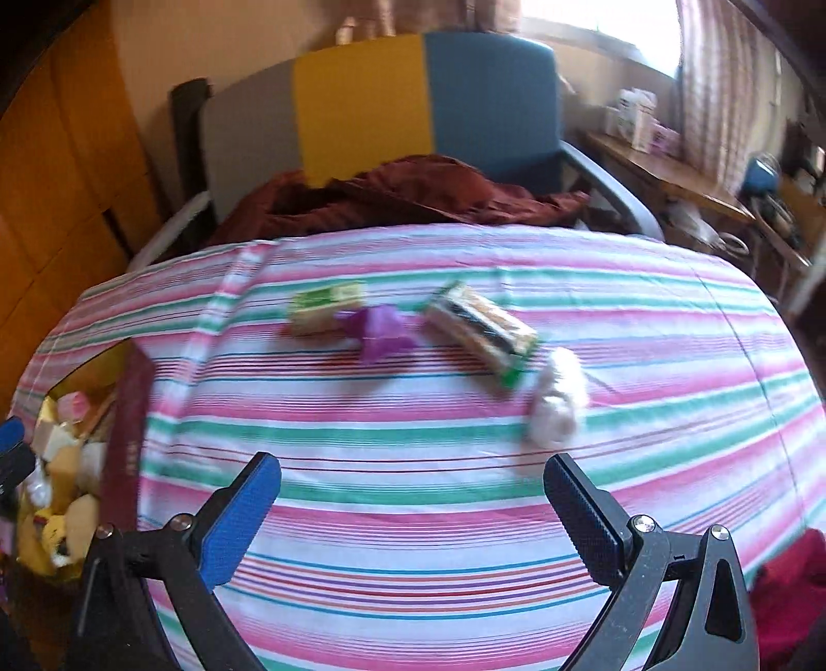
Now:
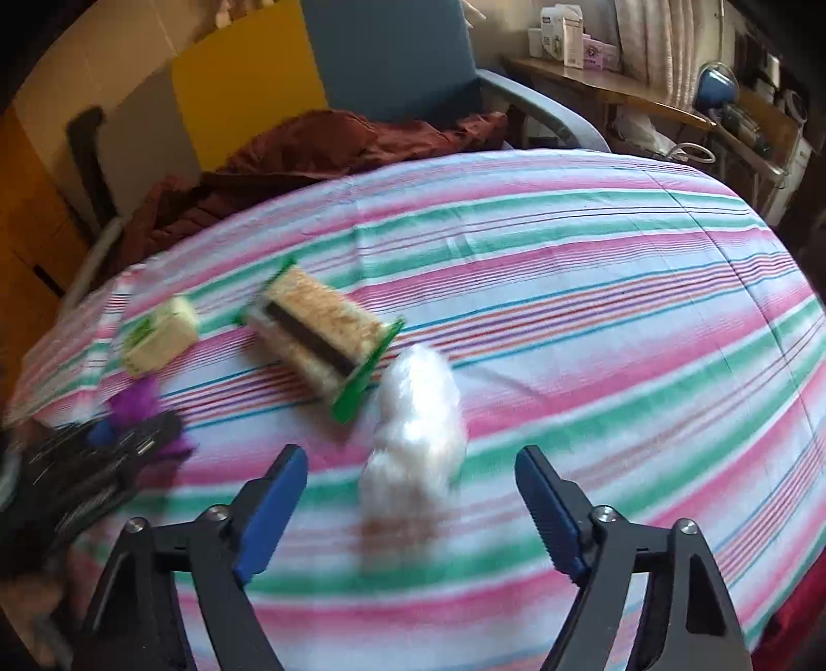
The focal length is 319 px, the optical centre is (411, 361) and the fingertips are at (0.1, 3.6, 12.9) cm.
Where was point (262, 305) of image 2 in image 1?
[446, 304]
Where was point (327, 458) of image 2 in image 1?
[495, 410]
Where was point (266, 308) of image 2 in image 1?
[450, 307]
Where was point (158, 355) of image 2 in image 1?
[326, 320]
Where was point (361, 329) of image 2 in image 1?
[522, 334]
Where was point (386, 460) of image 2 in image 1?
[556, 401]
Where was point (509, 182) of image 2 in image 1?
[599, 259]
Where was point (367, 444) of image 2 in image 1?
[523, 404]
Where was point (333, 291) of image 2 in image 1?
[497, 307]
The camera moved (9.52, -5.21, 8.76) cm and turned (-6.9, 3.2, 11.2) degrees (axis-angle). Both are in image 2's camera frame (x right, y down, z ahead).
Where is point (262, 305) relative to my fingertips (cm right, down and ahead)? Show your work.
Match in image 1: (446, 304)
Lens distortion: too large to triangulate
Estimated depth ≈ 18.4 cm
Right of the camera ≈ -9.4 cm
Down from the camera ≈ -3.6 cm
From the fingertips = (right, down, depth) − fingertips = (-9.4, -3.6, 18.4) − (0.1, 3.6, 12.9) = (-9.5, -7.2, 5.5) cm
Between the fingers? no
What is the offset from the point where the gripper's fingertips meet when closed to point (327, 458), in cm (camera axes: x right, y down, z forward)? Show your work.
Match in image 1: (495, 410)
Lens distortion: small
With the camera's turn undone = (495, 410) rotated by (6.9, -3.2, -11.2) degrees = (480, 356)
Disparity in x = 480 − 327 = 153 px
Pixels from centre = 480 − 411 = 69 px
Depth = (focal length × move right − pixels from centre × move ahead) / disparity = (319 × 9.52 − 69 × 8.76) / 153 = (3036.88 − 604.44) / 153 = 2432.44 / 153 = 15.9 cm
Right of the camera ≈ -4.4 cm
Down from the camera ≈ 5.1 cm
From the fingertips = (right, down, depth) − fingertips = (-4.4, 5.1, 15.9) − (0.1, 3.6, 12.9) = (-4.5, 1.5, 3.0) cm
Between the fingers? no
